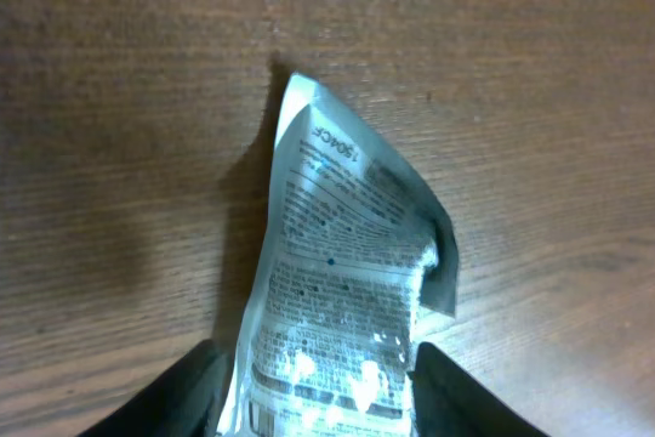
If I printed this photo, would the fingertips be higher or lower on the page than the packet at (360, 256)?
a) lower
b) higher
a
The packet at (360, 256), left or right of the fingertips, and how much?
0.011 meters to the right.
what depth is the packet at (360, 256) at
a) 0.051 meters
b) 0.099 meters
b
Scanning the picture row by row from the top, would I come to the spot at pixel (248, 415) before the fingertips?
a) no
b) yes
a
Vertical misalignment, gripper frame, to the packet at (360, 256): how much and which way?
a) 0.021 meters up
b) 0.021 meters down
a
